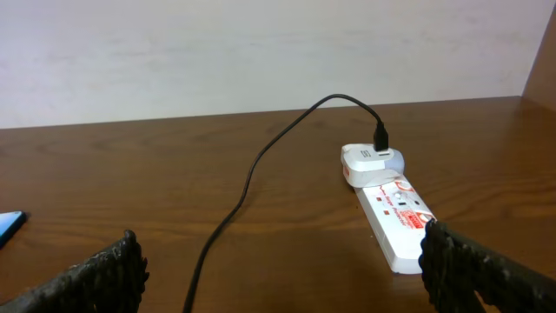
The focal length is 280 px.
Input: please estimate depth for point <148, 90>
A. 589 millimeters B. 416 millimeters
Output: A.
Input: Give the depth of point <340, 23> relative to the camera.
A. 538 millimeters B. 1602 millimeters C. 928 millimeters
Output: A.
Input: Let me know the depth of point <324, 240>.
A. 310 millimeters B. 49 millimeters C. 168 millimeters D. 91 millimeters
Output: A.
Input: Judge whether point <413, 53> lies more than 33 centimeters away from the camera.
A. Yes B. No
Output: A.
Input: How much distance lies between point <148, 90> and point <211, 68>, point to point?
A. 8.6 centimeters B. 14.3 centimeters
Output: B.
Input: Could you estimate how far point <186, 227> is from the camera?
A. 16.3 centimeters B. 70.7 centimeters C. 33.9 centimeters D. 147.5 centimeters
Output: C.
